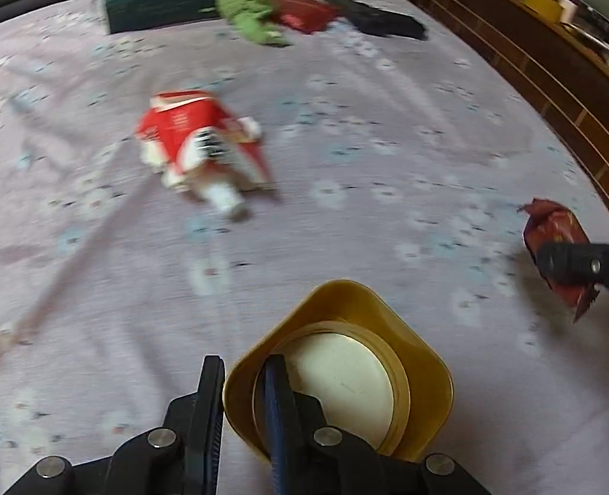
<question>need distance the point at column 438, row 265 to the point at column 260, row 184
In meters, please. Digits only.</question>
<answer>0.121</answer>
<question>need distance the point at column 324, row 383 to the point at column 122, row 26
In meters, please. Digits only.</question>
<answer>0.441</answer>
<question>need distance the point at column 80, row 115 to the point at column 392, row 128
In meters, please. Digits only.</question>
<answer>0.265</answer>
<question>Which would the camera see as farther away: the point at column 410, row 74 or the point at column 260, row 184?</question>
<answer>point at column 410, row 74</answer>
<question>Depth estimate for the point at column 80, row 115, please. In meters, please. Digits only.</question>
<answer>0.253</answer>
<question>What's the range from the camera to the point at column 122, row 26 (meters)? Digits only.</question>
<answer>0.336</answer>
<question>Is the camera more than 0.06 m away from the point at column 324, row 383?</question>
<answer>yep</answer>
